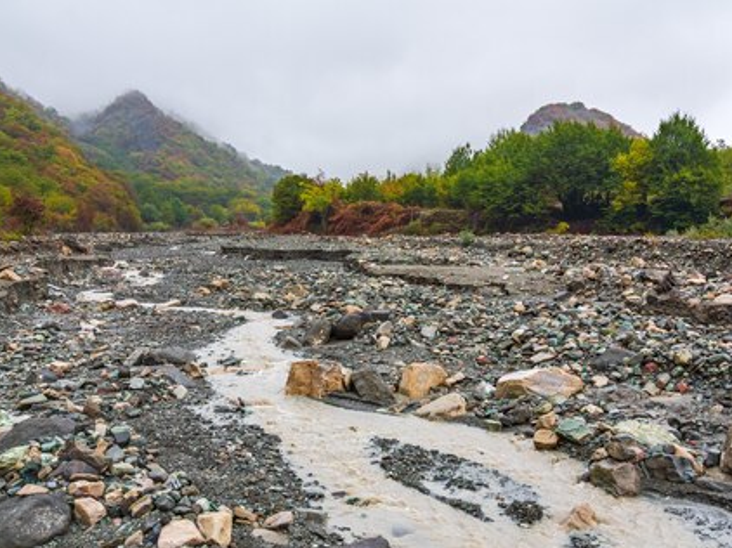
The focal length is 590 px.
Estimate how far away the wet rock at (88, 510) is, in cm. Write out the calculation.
Edge pixels: (73, 511), (107, 511)
Actual size: about 24.9 cm
Size in the image = 107 - 73 = 34 px
Distance = focal length * actual size / size in the image = 590 * 24.9 / 34 = 432.1 cm
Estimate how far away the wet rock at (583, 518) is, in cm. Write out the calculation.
Edge pixels: (562, 522), (599, 522)
Actual size: about 30.9 cm
Size in the image = 599 - 562 = 37 px
Distance = focal length * actual size / size in the image = 590 * 30.9 / 37 = 492.7 cm
